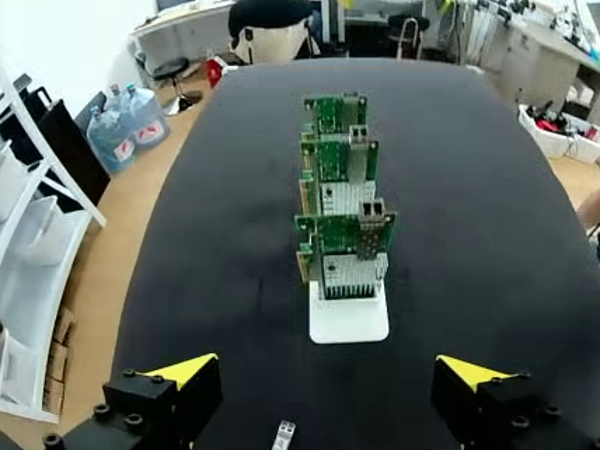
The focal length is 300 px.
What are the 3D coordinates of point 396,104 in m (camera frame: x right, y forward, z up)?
(0.182, 0.524, 0.241)

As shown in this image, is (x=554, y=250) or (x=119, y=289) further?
(x=119, y=289)

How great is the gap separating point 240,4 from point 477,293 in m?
1.83

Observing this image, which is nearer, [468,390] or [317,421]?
[468,390]

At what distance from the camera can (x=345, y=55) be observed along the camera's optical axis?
6.367ft

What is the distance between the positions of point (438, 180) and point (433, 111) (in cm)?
20.1

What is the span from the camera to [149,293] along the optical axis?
0.33 m

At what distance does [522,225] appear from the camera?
0.33 meters

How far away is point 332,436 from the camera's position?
0.724 ft

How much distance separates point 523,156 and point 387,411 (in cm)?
48.5

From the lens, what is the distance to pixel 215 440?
22.5 cm

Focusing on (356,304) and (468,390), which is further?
(356,304)

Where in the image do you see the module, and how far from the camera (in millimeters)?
(279, 449), 212 millimeters

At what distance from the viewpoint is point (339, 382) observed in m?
0.25

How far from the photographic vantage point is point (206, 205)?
410mm

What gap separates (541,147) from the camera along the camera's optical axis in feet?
4.61

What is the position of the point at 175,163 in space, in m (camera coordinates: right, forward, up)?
(-0.219, 0.481, 0.111)

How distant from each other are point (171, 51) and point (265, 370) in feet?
11.24

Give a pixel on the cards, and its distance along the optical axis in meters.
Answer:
[348, 253], 0.212 meters
